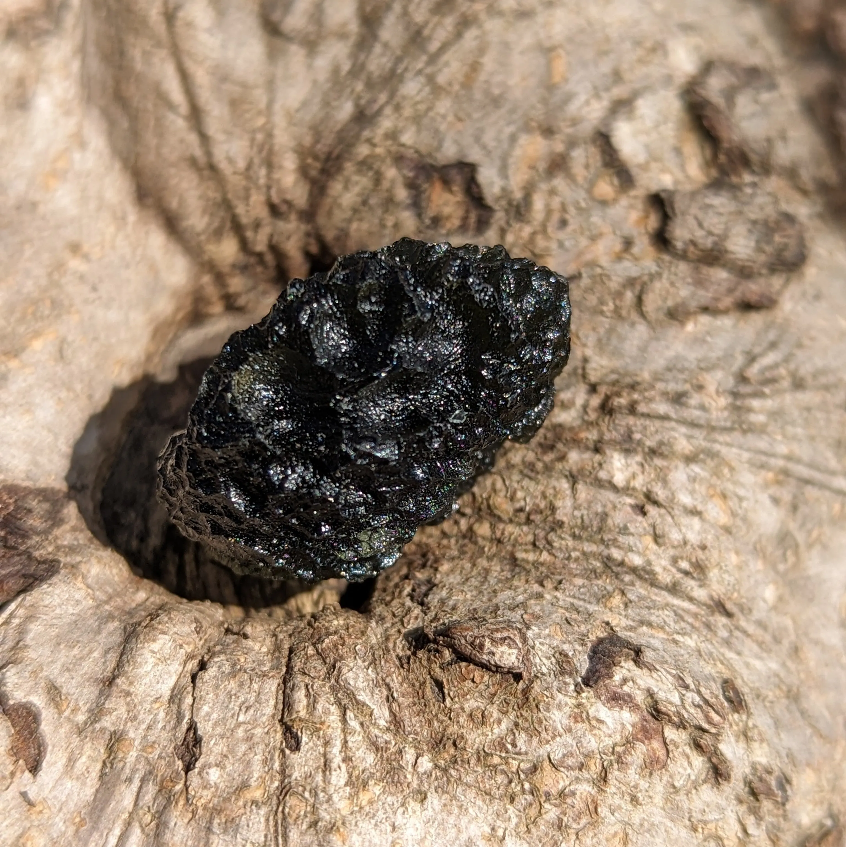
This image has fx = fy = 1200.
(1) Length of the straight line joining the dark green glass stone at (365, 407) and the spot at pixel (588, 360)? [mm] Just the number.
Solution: 19
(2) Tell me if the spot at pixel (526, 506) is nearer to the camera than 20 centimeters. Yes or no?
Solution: Yes
